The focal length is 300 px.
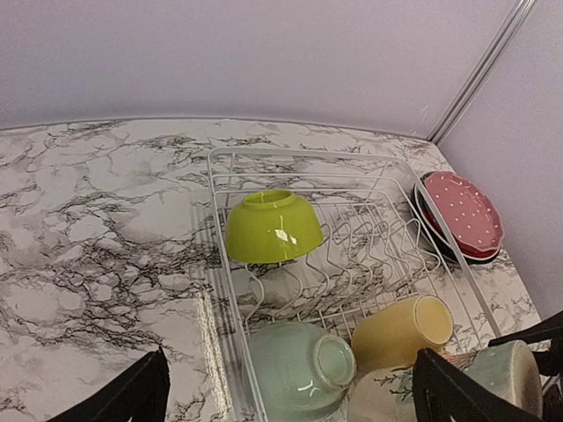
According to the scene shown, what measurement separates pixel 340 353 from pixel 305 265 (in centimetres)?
16.8

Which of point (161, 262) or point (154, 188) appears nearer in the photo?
point (161, 262)

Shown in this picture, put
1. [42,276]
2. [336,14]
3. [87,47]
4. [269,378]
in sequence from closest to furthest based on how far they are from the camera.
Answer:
[269,378] → [42,276] → [87,47] → [336,14]

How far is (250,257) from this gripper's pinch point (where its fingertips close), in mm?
201

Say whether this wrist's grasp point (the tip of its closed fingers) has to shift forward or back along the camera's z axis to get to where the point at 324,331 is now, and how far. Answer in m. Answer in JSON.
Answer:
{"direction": "forward", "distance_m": 0.169}

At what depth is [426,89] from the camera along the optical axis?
0.661 metres

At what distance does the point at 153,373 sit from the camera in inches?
3.26

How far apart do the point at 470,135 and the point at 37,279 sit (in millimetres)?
988

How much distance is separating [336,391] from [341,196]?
35.3cm

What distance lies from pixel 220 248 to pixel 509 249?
2.309 feet

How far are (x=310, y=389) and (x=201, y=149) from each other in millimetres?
409

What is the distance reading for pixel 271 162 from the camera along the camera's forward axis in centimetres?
51.8

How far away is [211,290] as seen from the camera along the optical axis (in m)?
0.345

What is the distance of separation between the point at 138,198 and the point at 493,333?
63.6 cm

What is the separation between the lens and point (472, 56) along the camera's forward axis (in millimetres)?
595

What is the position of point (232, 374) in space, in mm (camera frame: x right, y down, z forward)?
(-60, 173, 290)

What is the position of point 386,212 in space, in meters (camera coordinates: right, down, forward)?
(0.183, -0.009, 0.528)

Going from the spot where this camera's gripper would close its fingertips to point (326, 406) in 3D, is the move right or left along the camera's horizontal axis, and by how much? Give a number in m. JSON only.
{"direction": "right", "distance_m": 0.034}

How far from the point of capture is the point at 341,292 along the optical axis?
397 millimetres

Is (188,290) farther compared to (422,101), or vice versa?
(422,101)

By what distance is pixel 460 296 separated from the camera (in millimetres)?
454

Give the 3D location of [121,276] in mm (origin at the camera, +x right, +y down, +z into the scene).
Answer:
(-200, 72, 317)

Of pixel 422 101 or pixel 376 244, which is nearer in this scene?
pixel 376 244

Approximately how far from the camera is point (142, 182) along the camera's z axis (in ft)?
1.341

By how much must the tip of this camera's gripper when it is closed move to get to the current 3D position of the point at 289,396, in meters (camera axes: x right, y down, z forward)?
(0.001, 0.096, 0.124)

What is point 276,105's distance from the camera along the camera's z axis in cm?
59.9

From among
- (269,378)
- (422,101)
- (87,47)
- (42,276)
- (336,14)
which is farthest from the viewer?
(422,101)
